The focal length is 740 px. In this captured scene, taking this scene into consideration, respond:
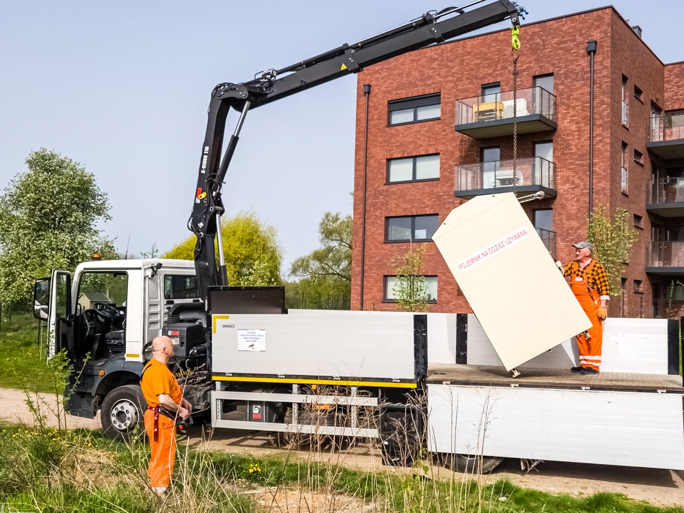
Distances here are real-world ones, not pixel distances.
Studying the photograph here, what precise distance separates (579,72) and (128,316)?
67.6 ft

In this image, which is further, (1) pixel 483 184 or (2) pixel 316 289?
(2) pixel 316 289

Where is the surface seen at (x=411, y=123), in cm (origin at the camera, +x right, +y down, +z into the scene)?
(276, -530, 2930)

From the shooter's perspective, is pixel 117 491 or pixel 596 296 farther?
pixel 596 296

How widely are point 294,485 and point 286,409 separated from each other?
2284 millimetres

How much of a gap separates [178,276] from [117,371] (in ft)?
5.09

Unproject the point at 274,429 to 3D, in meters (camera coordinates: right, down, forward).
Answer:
(-0.81, 2.10, 9.03)

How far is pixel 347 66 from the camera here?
36.8 ft

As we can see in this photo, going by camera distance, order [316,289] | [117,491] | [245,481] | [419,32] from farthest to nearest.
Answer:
[316,289], [419,32], [245,481], [117,491]

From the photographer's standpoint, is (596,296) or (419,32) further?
(419,32)

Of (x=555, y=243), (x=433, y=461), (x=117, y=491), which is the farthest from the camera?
(x=555, y=243)

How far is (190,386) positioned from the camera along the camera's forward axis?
9587 mm

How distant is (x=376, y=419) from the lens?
27.2 ft

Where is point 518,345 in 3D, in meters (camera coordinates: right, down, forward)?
(1.94, 0.98, 8.01)

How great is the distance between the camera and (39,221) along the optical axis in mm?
30333

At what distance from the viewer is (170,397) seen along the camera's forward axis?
20.5ft

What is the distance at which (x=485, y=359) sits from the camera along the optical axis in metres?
9.49

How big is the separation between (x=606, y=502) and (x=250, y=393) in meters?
4.41

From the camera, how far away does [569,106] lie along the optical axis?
2585 cm

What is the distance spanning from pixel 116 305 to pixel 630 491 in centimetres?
703

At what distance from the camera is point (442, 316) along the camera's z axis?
32.3ft

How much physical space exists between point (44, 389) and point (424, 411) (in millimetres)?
10350

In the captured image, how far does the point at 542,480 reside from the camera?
25.4 ft
